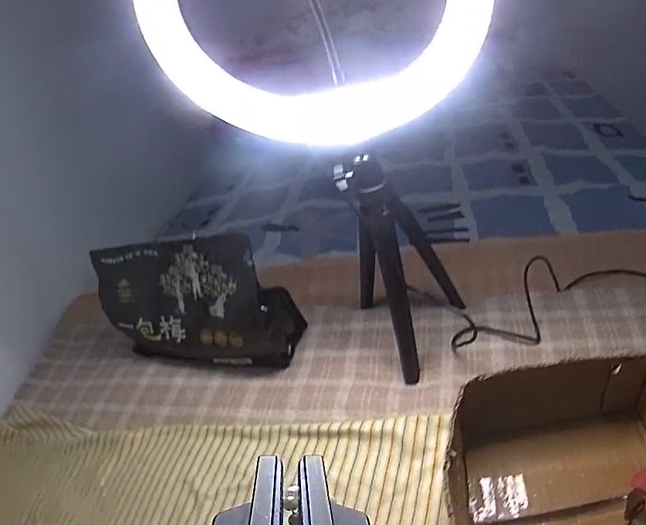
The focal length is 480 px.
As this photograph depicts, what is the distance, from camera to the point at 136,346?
1.884ft

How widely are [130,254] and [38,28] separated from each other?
0.528 meters

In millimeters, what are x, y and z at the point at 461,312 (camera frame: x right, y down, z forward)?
(144, 48, 479)

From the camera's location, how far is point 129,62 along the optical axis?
2.957 feet

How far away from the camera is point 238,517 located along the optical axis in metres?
0.087

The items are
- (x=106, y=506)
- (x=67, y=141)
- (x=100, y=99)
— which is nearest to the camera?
(x=106, y=506)

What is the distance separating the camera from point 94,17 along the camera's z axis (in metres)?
0.797

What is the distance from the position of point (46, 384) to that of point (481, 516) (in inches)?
22.52

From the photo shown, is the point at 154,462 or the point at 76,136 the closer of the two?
the point at 154,462

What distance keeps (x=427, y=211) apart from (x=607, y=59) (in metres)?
1.176

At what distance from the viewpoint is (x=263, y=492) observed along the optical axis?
9.6 centimetres

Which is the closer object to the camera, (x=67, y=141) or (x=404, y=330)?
(x=404, y=330)

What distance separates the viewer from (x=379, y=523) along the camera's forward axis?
305 mm

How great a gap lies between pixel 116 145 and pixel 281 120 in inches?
24.67

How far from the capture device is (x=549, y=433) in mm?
321

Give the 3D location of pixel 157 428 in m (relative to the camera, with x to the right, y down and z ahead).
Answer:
(-0.171, 0.167, 0.445)

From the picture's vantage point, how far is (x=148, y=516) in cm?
35.2

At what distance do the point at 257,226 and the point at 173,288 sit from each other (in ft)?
1.102

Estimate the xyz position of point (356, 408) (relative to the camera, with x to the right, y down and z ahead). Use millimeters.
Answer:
(31, 128, 407)

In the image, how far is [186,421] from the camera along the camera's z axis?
0.442 meters

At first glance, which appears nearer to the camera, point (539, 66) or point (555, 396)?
point (555, 396)

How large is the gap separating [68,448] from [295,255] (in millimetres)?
400

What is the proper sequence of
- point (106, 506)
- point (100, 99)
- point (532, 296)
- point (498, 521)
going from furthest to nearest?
point (100, 99) > point (532, 296) > point (106, 506) > point (498, 521)
